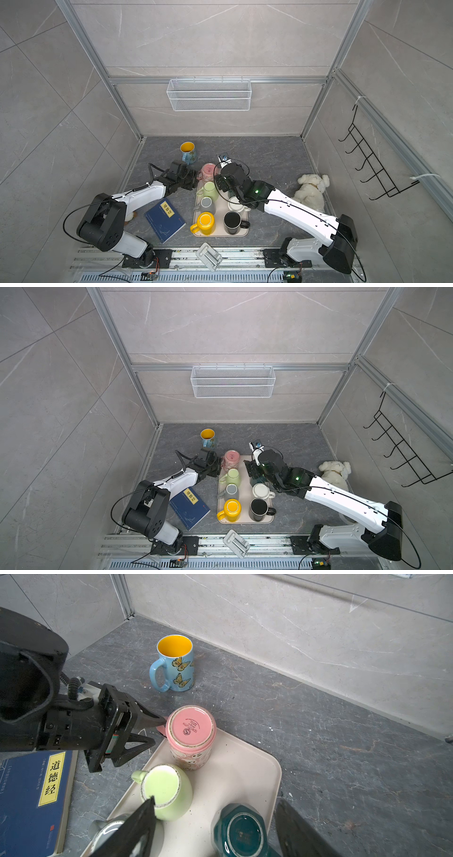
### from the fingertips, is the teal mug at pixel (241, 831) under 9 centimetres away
no

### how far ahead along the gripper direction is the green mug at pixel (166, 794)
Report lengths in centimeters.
9.2 centimetres.

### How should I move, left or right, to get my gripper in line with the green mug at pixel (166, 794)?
Left, as far as I can tell.

